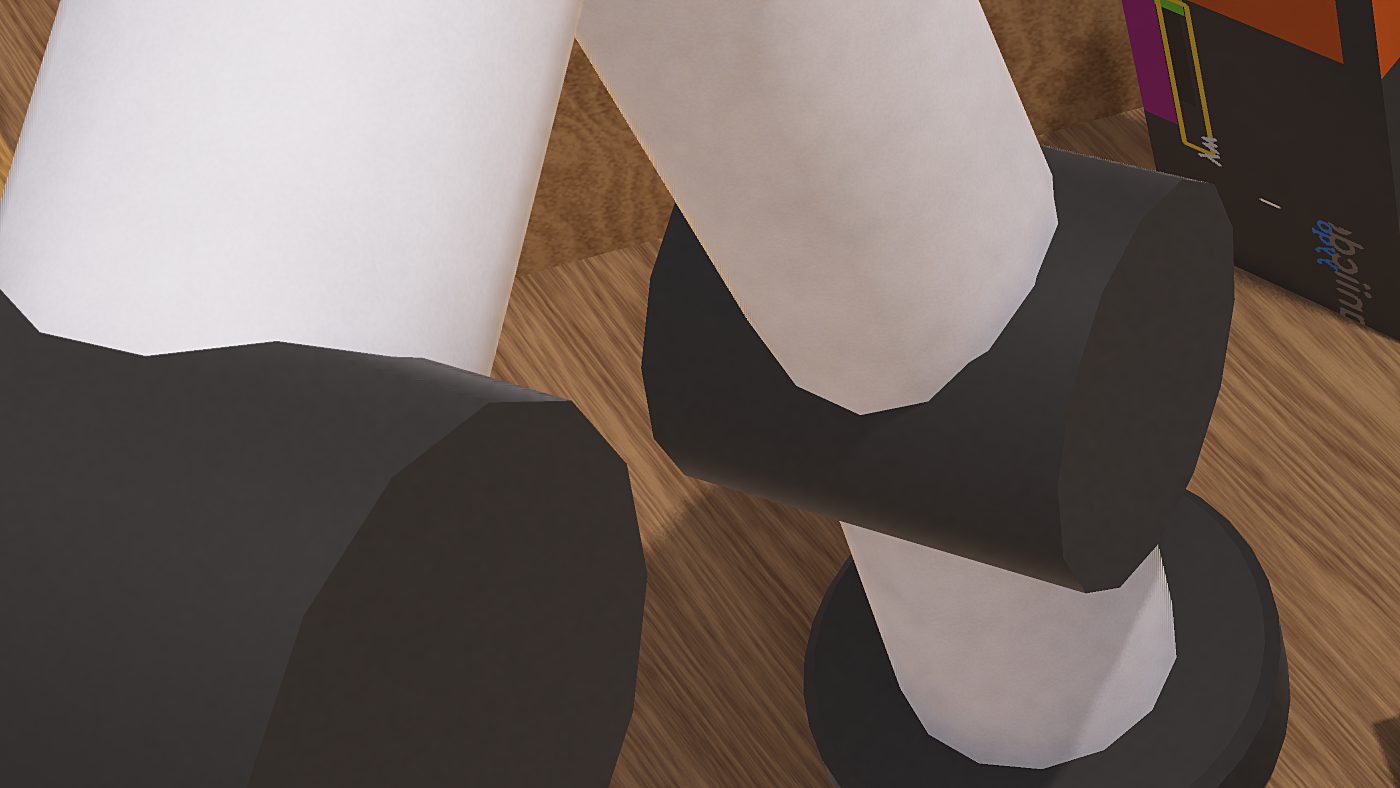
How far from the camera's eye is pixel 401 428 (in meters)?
0.47

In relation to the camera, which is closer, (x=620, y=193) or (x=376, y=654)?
(x=376, y=654)

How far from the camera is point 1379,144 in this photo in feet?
3.17

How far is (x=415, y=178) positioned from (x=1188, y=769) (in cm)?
47.8

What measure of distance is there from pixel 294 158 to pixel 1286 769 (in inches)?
21.07

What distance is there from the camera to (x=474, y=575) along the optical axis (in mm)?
481

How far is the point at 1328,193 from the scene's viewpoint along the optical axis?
100.2cm

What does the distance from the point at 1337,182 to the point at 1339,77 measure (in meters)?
0.05

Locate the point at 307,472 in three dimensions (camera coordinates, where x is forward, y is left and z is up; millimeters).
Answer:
(459, 53, -11)

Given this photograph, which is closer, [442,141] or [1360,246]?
[442,141]

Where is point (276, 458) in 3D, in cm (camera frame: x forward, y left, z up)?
(46.2, 5.8, -0.9)

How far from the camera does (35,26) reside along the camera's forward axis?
1276 mm

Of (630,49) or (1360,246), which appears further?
(1360,246)

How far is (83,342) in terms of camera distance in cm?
48.9

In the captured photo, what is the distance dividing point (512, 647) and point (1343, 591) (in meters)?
0.54

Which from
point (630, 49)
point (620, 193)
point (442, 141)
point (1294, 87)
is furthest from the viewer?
point (620, 193)

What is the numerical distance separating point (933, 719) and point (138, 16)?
48.4 cm

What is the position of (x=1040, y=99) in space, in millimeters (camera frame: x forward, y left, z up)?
(1111, -112, 97)

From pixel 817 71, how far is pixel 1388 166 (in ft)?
1.10

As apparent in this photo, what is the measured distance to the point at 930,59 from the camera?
2.311 feet

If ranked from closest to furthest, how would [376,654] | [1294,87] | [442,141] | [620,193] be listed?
[376,654]
[442,141]
[1294,87]
[620,193]

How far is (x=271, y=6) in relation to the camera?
0.50m

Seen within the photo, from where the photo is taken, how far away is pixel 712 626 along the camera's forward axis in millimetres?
1037
